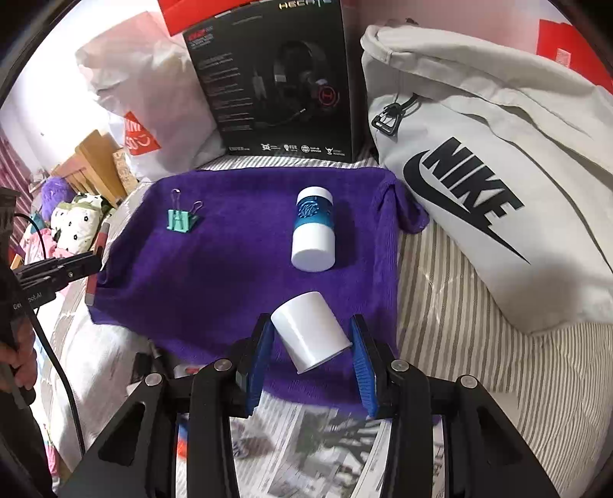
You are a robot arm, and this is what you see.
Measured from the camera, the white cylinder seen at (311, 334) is 10.1 cm away.
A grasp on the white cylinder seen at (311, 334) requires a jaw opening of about 2.8 cm.
